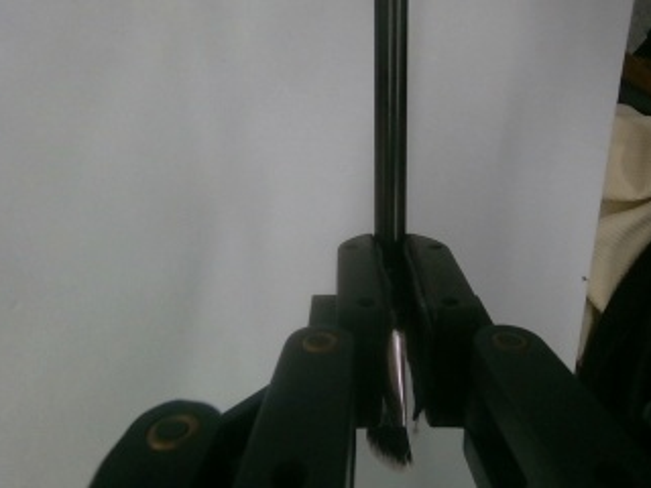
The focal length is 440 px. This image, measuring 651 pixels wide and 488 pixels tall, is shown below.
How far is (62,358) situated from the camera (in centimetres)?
16.7

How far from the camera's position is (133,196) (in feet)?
0.584

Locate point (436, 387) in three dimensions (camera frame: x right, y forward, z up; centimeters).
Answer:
(2.0, 7.7, -2.5)

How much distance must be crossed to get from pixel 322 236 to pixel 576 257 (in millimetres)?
115

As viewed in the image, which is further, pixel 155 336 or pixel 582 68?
pixel 582 68

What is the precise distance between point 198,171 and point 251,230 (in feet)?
0.106

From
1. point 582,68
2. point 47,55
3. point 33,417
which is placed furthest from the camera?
point 582,68

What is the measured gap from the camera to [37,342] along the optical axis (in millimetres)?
167

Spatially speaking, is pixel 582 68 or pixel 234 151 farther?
pixel 582 68

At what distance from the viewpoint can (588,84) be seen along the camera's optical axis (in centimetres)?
20.6

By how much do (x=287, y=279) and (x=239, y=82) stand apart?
8.7 cm

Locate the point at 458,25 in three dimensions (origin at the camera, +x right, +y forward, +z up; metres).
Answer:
(0.063, 0.204, 0.103)

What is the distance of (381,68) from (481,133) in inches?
5.24

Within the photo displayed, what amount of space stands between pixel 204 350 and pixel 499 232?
13.3cm

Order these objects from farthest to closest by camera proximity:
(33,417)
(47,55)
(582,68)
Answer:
1. (582,68)
2. (47,55)
3. (33,417)

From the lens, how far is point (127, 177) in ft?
0.587

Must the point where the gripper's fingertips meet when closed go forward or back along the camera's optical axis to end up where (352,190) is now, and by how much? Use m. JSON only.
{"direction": "forward", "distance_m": 0.074}

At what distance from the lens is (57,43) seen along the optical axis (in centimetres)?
18.4

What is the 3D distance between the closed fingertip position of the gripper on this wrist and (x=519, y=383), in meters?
0.056

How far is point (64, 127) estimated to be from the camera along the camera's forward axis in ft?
0.589

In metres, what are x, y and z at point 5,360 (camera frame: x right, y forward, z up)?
(-0.116, 0.165, -0.042)

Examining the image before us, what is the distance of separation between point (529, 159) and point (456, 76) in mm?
51

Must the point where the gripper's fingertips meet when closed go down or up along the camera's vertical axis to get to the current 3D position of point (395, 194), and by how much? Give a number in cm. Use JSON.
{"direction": "up", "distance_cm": 1.7}

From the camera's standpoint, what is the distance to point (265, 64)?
0.630 ft

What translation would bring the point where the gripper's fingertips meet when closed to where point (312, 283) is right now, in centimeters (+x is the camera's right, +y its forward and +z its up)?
(-2.1, 6.7, -0.9)

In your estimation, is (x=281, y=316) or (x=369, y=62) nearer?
(x=281, y=316)

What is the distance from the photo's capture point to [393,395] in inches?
3.55
